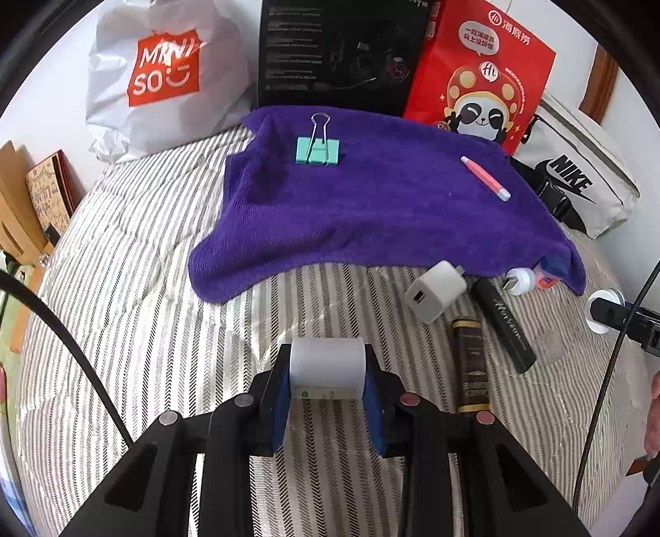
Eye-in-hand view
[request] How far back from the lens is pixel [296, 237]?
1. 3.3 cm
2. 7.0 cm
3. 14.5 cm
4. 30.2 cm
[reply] 3
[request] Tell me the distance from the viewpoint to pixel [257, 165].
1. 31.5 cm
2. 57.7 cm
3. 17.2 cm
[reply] 3
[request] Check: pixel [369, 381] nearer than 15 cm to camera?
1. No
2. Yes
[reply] 2
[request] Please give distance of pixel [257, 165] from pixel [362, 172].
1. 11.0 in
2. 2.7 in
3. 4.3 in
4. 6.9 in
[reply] 3
